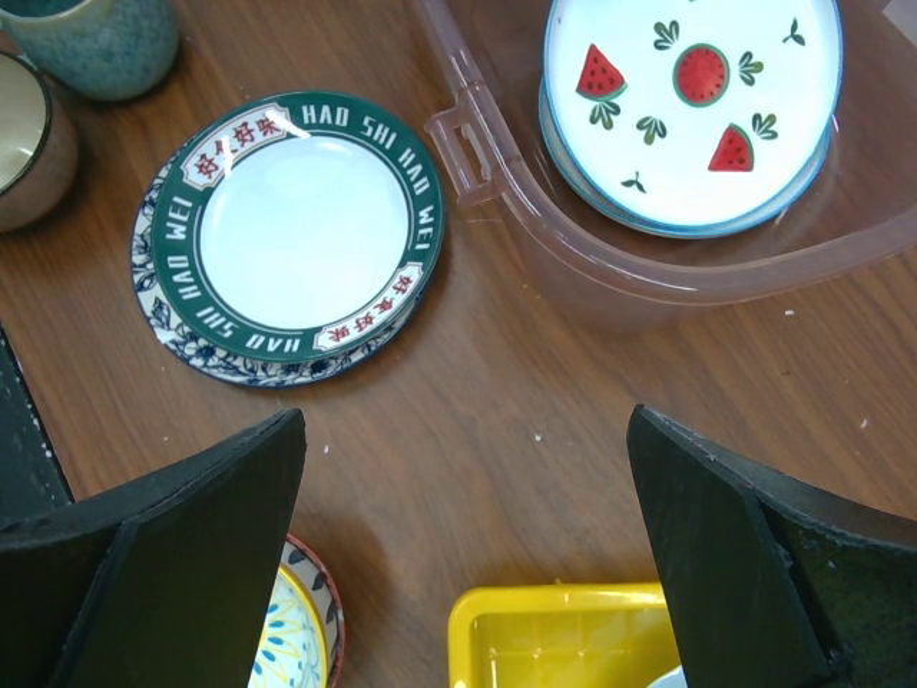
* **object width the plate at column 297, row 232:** 198 mm
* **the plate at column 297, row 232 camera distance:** 396 mm
